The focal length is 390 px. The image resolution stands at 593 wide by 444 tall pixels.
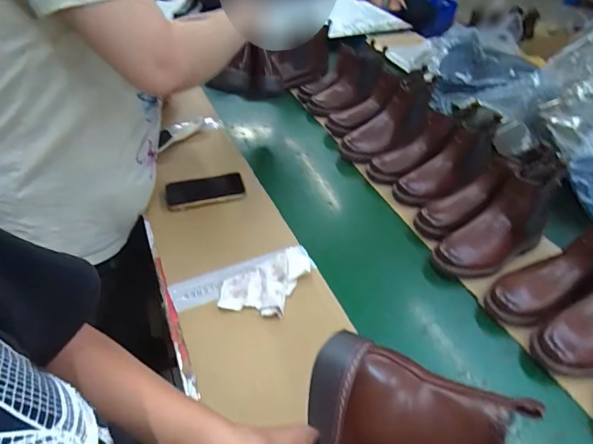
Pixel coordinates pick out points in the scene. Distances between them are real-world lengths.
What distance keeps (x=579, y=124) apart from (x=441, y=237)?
43.9cm

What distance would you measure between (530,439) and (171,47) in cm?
71.3

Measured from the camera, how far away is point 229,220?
79.6 centimetres

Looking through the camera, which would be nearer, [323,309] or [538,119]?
[323,309]

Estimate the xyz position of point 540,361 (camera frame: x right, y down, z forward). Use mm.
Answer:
(374, 214, 599)

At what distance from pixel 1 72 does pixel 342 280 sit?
0.703 m

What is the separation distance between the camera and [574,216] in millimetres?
882

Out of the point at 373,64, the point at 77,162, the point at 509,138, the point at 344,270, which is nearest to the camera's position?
the point at 77,162

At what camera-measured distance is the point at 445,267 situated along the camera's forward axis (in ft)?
2.351

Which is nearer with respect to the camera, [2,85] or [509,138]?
[2,85]

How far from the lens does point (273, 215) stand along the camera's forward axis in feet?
2.634

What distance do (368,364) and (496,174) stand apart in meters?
0.587

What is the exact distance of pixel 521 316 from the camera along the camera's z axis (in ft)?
2.126

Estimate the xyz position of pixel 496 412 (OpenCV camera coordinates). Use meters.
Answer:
(0.142, 0.135, 0.277)

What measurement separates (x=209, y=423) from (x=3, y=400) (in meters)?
0.206

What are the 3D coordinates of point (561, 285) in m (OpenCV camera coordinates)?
(0.436, 0.105, 0.643)

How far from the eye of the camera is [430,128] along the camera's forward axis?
0.890 m

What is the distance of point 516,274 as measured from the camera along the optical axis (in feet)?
2.290

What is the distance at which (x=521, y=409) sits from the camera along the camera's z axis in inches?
10.85

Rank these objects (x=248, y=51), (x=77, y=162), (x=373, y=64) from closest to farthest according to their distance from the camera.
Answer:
(x=77, y=162)
(x=248, y=51)
(x=373, y=64)

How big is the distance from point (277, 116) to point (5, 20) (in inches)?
30.87

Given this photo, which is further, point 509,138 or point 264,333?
point 509,138

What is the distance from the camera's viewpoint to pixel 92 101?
0.569m
